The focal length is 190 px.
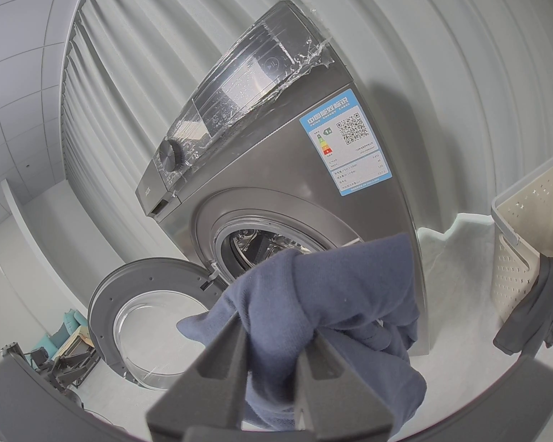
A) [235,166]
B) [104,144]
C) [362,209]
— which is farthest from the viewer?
[104,144]

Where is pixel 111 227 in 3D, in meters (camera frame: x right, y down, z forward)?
(-2.573, 0.128, 2.292)

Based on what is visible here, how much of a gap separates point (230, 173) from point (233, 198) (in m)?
0.057

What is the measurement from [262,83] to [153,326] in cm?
60.6

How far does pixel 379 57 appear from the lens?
1.431 feet

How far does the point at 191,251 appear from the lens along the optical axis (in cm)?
51.2

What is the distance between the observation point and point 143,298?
1.332ft

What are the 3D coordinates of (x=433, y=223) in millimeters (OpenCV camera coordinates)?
(728, 22, 719)

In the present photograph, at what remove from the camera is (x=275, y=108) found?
195mm

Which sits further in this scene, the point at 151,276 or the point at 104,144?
the point at 104,144

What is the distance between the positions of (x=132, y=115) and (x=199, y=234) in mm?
1156

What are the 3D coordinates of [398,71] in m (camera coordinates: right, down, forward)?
(0.409, -0.478, 0.435)

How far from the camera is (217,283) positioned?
0.513 meters

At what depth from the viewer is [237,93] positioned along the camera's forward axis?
19.6 cm

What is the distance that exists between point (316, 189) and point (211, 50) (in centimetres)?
88.0

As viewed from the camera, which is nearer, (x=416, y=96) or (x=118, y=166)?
(x=416, y=96)

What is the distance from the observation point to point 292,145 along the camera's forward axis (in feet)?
0.717

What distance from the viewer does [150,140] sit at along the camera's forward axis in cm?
96.2

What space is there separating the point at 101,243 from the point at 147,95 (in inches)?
138.20

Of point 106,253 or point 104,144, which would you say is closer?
point 104,144

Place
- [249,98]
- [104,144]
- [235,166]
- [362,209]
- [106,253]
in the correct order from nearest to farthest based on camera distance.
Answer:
[249,98]
[362,209]
[235,166]
[104,144]
[106,253]

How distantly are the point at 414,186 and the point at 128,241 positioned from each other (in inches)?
122.77

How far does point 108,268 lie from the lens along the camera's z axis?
2.668 metres
